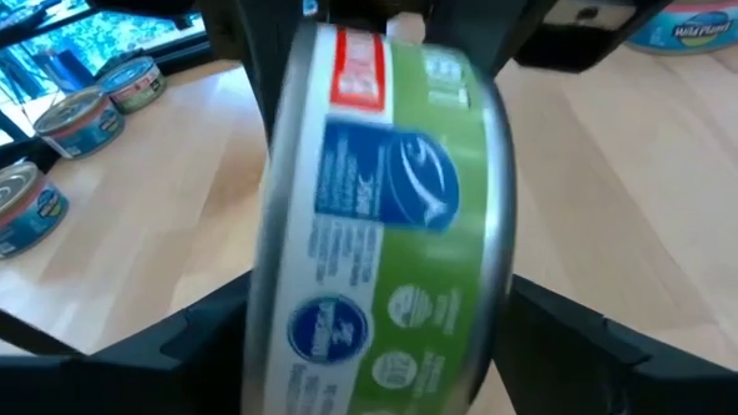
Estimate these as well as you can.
Which border of the image, right or left, is farther from the blue-and-red labelled tin located at [82, 122]?
right
Once the photo is flipped left to right, which side of the frame holds the blue-and-red labelled tin located at [82, 122], left or right?
right
